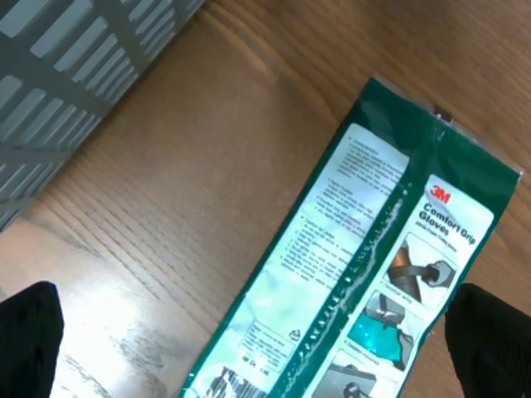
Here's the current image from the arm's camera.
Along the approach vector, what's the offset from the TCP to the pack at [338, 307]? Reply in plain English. The forward offset of the pack at [338, 307] from the gripper's fingertips along the gripper's pointing direction is 16.7 centimeters.
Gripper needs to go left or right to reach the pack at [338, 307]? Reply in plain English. The lateral correction needed for the pack at [338, 307] is to the right.
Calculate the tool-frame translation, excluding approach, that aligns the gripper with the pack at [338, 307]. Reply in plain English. The alignment correction needed for the pack at [338, 307] in the gripper's own frame is 6.2 centimeters to the right and 16.9 centimeters down.
